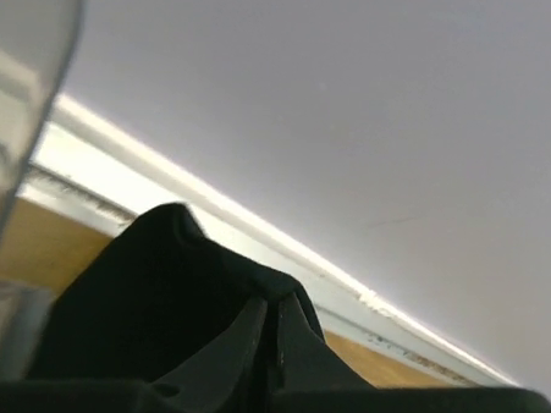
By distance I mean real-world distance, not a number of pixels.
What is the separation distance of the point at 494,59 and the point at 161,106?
12.9 centimetres

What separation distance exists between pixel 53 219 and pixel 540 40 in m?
0.180

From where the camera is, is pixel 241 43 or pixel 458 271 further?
pixel 458 271

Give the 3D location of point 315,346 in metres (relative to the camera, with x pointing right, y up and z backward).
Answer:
(0.008, -0.029, -0.097)

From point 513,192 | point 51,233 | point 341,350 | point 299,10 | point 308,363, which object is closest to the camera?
point 308,363

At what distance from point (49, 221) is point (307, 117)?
0.357 feet

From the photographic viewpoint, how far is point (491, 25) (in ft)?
0.473

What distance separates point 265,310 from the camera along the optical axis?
0.409 feet

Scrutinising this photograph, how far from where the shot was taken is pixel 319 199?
0.854ft

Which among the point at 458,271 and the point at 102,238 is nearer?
the point at 102,238

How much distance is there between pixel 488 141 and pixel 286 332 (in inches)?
5.27

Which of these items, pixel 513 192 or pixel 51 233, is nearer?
pixel 51 233

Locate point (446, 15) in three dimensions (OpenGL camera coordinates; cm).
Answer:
(5.1, 5.7, -14.4)

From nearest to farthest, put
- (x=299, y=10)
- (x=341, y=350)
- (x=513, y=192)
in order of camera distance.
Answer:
(x=299, y=10) → (x=513, y=192) → (x=341, y=350)

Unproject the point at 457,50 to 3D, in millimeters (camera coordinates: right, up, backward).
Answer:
(59, 50, -155)

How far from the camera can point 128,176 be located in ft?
0.753

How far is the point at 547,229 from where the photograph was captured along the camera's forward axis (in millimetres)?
250

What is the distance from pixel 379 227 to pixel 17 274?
188 mm

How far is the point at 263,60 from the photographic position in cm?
17.3

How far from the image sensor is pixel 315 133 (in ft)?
0.681

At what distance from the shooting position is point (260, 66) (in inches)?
6.96

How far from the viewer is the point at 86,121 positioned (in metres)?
0.212

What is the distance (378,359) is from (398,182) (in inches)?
7.17
